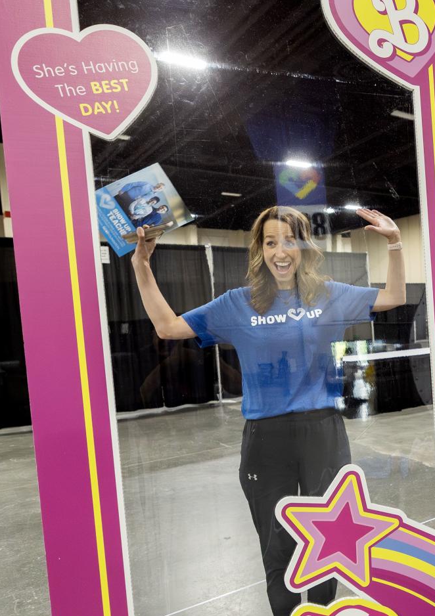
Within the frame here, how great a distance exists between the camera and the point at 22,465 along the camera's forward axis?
4.14 m

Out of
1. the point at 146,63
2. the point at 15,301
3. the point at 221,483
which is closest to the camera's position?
the point at 146,63

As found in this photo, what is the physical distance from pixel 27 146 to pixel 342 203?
616 mm

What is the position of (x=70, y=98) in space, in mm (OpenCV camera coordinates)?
(-251, -355, 882)

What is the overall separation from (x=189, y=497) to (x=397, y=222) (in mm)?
746

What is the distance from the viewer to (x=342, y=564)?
1.01m

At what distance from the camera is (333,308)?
1.03 meters

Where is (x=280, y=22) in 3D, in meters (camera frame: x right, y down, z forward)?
(0.13, -0.57, 1.04)

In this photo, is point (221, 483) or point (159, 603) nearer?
point (159, 603)

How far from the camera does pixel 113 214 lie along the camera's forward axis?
91 centimetres

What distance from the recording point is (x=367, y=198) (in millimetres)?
1078

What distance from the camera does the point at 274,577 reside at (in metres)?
1.02

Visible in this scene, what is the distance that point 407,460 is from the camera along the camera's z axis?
1090mm

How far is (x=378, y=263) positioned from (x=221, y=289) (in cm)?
35

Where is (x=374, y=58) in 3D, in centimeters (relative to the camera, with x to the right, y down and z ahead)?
(33, -52, 108)

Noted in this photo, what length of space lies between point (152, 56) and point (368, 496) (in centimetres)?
98

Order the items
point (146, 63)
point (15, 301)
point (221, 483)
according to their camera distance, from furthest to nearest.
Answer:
point (15, 301), point (221, 483), point (146, 63)

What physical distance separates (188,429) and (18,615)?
1233 millimetres

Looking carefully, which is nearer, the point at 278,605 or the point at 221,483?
the point at 278,605

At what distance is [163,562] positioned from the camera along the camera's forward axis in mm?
968

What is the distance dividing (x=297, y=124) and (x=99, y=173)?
0.42 metres

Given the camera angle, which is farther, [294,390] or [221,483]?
[221,483]

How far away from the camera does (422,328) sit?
1095 mm
